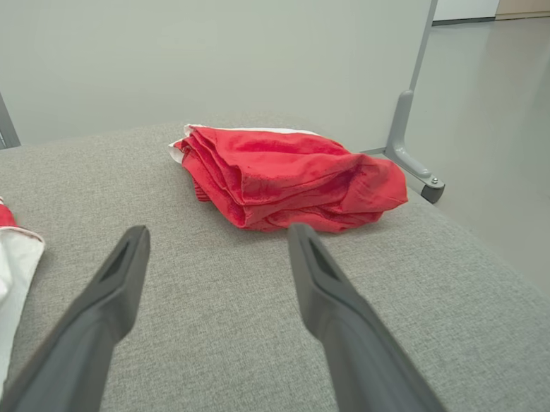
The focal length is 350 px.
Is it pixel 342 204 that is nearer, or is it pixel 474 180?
pixel 342 204

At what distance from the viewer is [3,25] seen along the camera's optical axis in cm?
53.5

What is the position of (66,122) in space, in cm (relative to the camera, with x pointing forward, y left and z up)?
(67.3, 44.6, 18.1)

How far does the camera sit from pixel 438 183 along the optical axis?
99.3 centimetres

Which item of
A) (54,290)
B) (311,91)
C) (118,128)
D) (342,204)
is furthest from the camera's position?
(311,91)

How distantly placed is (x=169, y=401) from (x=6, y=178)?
0.291 meters

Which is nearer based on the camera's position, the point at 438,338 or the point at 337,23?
the point at 438,338

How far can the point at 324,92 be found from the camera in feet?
2.961

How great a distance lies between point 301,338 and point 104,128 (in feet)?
2.247

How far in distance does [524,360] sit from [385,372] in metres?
0.210

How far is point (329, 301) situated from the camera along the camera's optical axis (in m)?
0.081

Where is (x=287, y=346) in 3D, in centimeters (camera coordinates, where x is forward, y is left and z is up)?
(20.6, -0.6, -8.2)

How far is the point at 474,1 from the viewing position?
3272 millimetres

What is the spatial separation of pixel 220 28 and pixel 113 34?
0.718 feet

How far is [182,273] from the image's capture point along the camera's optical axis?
23.4cm

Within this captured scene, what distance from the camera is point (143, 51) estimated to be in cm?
66.6

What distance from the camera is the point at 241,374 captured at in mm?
189

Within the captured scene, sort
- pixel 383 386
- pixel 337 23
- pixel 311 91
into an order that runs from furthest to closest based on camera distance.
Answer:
pixel 311 91
pixel 337 23
pixel 383 386

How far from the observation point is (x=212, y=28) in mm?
703

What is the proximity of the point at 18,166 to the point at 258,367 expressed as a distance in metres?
0.335

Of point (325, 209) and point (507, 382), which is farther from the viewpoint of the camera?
point (325, 209)

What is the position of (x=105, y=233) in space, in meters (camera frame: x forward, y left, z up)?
(0.255, 0.134, -0.022)

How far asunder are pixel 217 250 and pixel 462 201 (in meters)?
0.993
